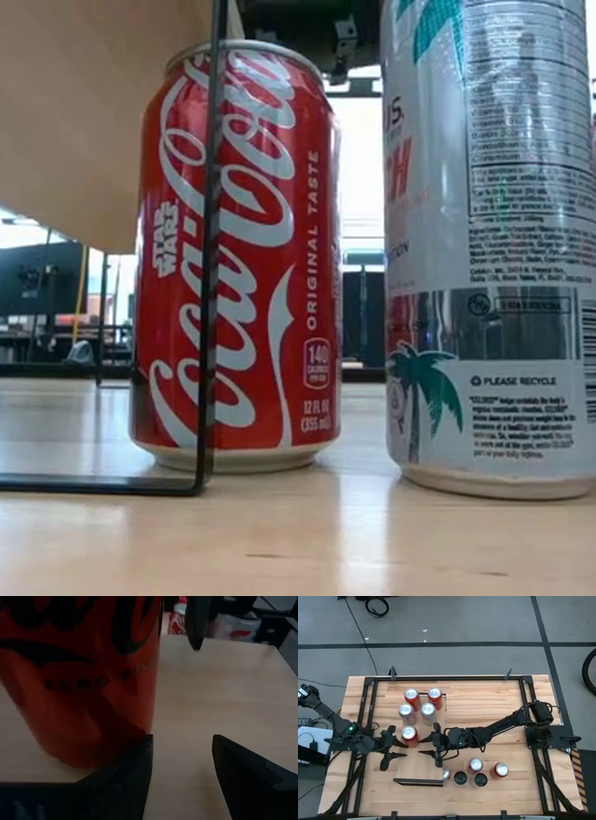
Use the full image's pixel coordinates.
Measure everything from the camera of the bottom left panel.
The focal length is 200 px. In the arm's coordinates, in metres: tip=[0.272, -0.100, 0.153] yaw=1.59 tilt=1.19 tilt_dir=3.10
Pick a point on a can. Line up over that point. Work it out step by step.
Can: pixel (72, 677)
Going straight down, the gripper lands at: (179, 760)
Offset right in the picture ≈ -0.048 m
Offset up in the picture ≈ -0.011 m (as if seen from straight overhead; perspective puts the point's pixel above the landing spot)
Picture right, in the arm's axes = (cos(yaw), sin(yaw)) = (cos(1.59), sin(1.59)) = (-0.019, 1.000)
Picture up, in the arm's axes = (-sin(yaw), cos(yaw)) = (-1.000, -0.019)
Move = offset right × picture right + offset up × picture up = -0.048 × (-0.019, 1.000) + (-0.011) × (-1.000, -0.019) = (0.012, -0.048) m
New position = tip + move = (0.272, -0.100) + (0.012, -0.048) = (0.284, -0.148) m
Length of the move = √(0.012² + (-0.048)²) = 0.049 m
Lined up before the move (within 0.02 m)? 0.049 ≥ 0.02, so no
